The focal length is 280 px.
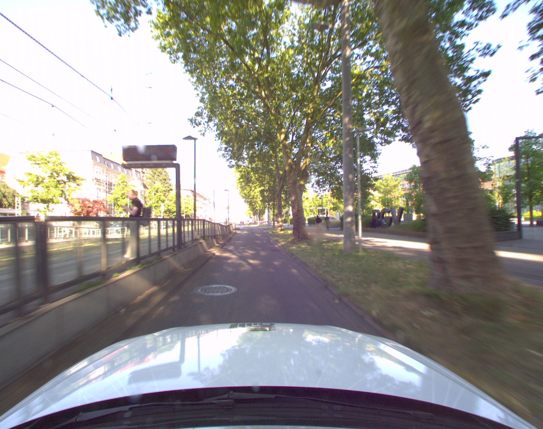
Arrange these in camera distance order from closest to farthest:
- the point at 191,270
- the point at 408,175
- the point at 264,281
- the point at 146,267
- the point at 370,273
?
the point at 146,267 < the point at 370,273 < the point at 264,281 < the point at 191,270 < the point at 408,175

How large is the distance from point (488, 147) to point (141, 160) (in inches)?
954

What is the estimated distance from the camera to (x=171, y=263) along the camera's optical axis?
6.97m

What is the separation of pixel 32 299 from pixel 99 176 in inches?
2852

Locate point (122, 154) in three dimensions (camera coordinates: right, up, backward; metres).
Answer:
(-4.63, 1.83, -8.21)

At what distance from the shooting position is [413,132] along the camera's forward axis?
4.27m

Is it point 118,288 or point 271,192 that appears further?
point 271,192

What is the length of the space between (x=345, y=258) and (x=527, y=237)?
428 inches

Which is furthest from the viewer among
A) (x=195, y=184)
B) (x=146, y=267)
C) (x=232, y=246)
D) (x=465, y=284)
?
(x=232, y=246)

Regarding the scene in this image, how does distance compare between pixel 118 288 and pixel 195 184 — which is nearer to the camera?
pixel 118 288

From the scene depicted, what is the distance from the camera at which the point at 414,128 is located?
14.0ft

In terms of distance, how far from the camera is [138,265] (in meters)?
5.11

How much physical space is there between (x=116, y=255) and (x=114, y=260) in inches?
3.1

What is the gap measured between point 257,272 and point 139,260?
383 centimetres

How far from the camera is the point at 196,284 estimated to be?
21.6ft

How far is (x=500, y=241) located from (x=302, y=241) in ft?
28.7

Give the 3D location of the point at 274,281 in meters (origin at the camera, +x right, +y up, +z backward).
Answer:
(0.05, -1.69, -7.03)

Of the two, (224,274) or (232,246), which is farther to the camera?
(232,246)

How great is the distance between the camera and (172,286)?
18.6ft

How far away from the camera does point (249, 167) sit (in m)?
33.7

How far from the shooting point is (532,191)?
2420 centimetres

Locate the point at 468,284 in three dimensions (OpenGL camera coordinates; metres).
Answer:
(2.55, -0.91, -3.84)

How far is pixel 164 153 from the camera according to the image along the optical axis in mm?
8361
